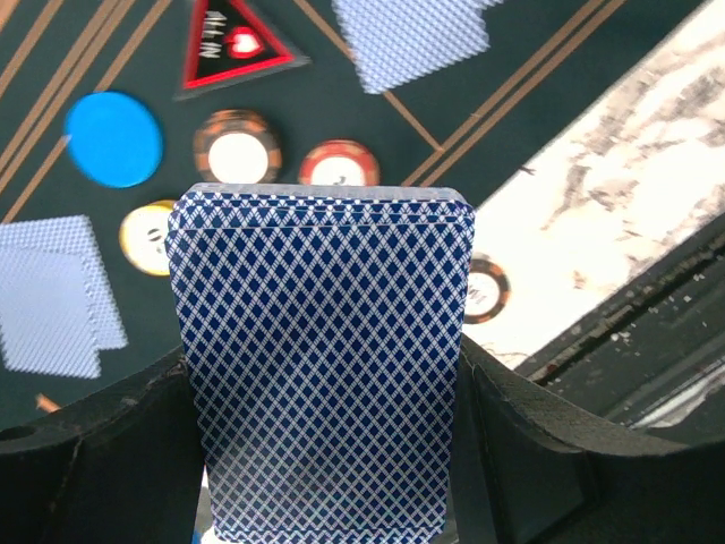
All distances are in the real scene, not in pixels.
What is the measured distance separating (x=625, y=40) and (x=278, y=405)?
9.58 inches

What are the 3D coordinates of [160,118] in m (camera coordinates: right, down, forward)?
(-0.109, -0.082, 0.261)

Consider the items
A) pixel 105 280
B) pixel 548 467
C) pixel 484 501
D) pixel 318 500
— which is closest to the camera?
pixel 548 467

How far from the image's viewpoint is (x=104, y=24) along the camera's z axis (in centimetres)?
24.5

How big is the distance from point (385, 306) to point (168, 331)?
0.24m

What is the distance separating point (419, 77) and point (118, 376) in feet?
0.87

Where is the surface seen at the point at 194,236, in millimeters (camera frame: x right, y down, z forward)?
(-35, -7, 101)

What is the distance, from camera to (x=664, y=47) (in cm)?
24.3

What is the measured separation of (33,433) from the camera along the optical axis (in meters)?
0.07

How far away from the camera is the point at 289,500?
0.13m

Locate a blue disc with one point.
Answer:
[111,139]

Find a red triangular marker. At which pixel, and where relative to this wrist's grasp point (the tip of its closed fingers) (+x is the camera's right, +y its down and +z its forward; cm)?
(231, 43), offset (-5.6, -13.3, 9.3)

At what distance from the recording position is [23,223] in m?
0.28

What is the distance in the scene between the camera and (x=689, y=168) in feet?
0.87

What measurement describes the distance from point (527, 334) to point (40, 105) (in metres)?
0.31

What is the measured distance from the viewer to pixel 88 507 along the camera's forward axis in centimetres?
6.8

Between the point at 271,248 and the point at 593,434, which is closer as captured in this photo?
the point at 593,434

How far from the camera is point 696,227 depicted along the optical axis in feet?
0.91
